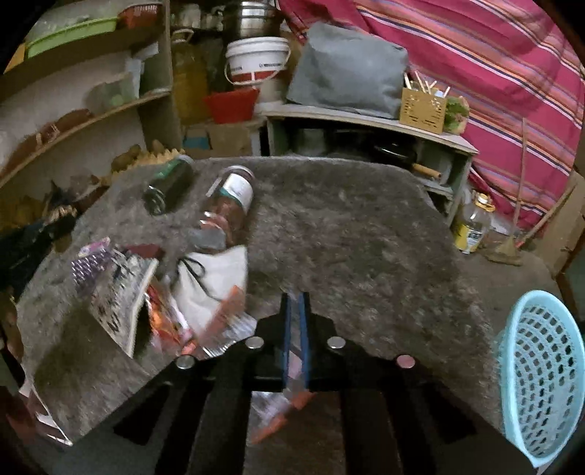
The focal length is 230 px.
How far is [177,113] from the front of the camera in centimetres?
69.9

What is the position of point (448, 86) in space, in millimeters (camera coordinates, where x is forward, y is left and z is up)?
(670, -716, 711)

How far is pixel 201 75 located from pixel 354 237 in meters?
1.035

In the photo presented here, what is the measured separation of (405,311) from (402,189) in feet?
0.799

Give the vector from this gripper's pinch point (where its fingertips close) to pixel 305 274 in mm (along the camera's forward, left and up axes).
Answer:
(100, -11, 1)

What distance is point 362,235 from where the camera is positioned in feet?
0.888

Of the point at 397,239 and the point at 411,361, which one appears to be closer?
the point at 411,361

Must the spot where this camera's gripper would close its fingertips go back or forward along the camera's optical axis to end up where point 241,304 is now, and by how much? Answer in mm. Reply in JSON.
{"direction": "forward", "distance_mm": 56}

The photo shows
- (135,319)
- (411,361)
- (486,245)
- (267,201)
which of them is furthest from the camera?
(486,245)

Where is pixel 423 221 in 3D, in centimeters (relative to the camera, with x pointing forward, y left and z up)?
(28.5, -18.7, 2.6)

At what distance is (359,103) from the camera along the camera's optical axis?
0.677 m

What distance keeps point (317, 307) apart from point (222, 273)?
3.61 inches

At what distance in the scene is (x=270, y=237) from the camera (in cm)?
27.4

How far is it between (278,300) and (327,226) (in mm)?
124

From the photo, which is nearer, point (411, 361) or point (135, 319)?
point (411, 361)

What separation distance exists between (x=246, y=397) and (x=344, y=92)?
2.865ft

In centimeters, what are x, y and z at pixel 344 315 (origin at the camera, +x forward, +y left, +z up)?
(19.0, -4.5, -6.7)

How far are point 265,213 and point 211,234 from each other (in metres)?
0.100

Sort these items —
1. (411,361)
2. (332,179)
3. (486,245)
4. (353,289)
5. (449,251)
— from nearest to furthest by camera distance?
(411,361) < (353,289) < (449,251) < (332,179) < (486,245)

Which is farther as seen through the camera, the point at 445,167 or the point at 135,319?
the point at 445,167

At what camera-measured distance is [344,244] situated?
10.19 inches

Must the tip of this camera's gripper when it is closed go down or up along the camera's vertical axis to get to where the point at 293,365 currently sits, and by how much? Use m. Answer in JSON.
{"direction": "down", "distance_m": 0.060}

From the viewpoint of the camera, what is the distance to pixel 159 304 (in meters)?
0.164

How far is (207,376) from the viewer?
0.209ft

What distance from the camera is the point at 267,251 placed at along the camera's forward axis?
0.256 metres

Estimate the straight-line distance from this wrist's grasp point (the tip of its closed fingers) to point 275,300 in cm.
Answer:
8.1

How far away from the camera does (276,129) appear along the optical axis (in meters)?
0.792
